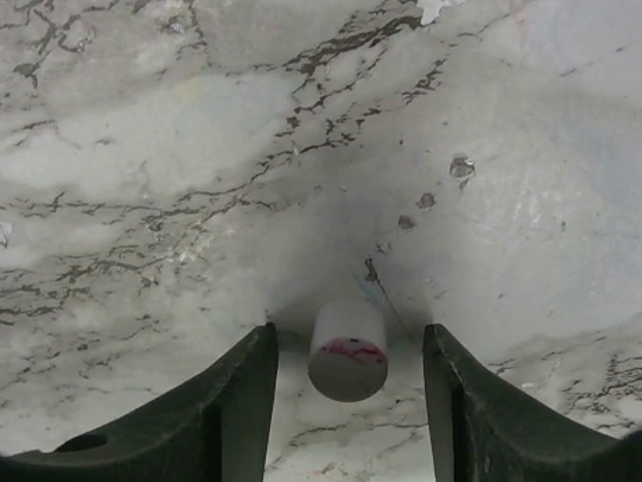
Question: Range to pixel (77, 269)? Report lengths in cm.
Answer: 15.1cm.

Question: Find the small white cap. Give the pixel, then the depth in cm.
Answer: (347, 350), 13.3cm

